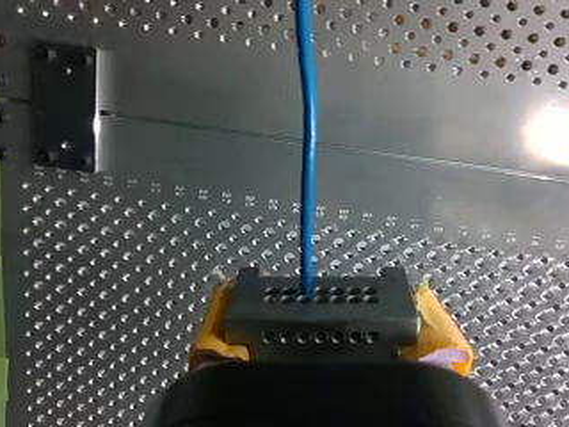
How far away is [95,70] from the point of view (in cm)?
43.4

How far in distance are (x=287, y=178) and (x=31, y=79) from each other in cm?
22.0

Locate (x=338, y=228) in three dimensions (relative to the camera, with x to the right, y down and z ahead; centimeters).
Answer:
(4.6, 1.3, 45.0)

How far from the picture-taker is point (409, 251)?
0.452 metres

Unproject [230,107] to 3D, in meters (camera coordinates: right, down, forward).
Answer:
(-0.043, -0.085, 0.435)

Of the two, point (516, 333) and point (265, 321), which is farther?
point (516, 333)

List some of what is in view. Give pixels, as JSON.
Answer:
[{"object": "blue cable", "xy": [308, 134]}]

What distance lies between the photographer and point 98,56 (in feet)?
1.425

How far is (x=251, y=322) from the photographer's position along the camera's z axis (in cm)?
11.3

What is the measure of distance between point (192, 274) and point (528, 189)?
29.2cm

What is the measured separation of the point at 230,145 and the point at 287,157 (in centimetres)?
4.8

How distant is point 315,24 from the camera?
1.349 feet

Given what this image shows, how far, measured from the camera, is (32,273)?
19.35 inches

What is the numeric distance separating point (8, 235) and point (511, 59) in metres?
0.443

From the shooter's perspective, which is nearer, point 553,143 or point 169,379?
point 553,143

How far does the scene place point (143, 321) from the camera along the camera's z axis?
1.614 feet

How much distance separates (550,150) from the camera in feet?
1.361

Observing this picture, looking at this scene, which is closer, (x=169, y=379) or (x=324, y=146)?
(x=324, y=146)
